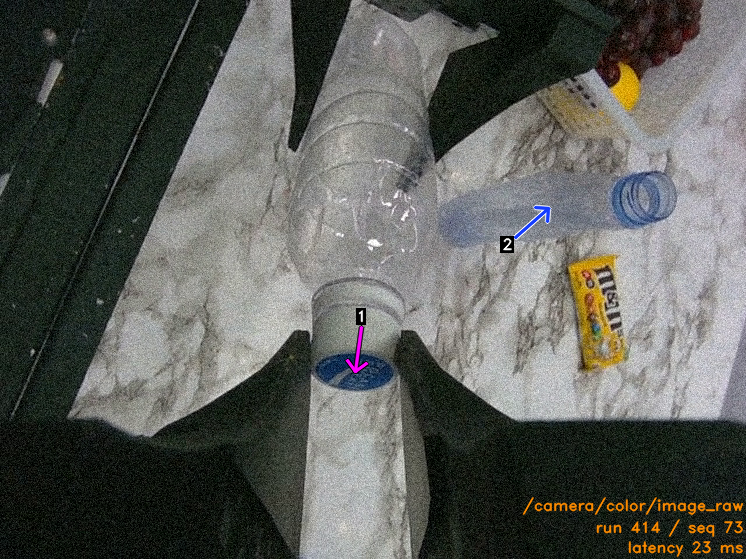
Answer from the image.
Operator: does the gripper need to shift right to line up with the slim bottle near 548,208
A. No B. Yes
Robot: B
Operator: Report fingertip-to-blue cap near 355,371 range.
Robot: 1.0 centimetres
